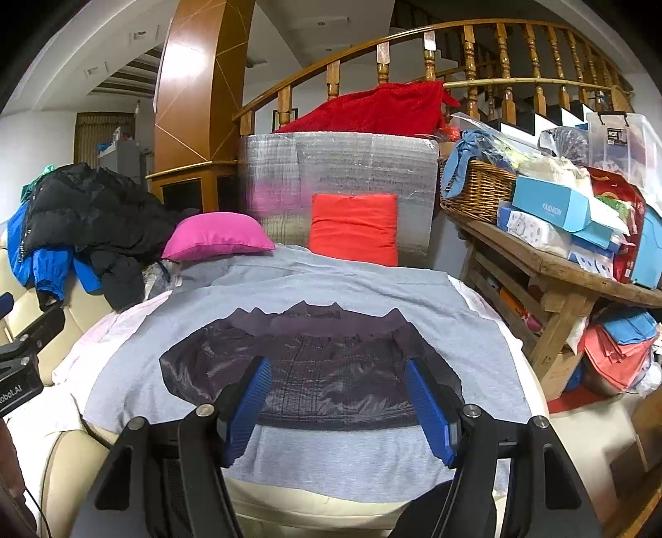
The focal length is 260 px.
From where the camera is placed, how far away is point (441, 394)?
0.278 ft

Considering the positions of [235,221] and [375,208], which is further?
[375,208]

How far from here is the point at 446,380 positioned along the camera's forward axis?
15.13 inches

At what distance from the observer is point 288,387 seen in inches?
14.73

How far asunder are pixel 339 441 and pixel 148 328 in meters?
0.611

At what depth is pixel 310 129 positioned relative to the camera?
3.510 ft

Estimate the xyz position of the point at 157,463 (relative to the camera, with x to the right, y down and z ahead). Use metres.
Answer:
(-0.060, 0.058, 0.054)

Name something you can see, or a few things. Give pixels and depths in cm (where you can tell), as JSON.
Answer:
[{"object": "basket", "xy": [480, 186], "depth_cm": 73.5}, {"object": "railing", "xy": [468, 54]}, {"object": "matt grey sheet", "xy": [331, 282], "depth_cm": 83.8}, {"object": "dark jacket", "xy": [315, 368], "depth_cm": 40.7}]

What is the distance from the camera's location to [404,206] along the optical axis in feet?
3.873

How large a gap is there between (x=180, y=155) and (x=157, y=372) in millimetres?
1068

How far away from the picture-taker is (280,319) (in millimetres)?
578

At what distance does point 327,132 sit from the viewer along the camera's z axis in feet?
3.461

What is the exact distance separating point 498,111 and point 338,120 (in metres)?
2.339

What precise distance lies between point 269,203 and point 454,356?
1.149 meters

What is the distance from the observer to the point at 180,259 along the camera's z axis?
2.558 ft

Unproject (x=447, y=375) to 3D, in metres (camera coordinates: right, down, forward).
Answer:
(0.194, 0.147, 0.394)

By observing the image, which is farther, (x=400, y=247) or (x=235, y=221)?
(x=400, y=247)
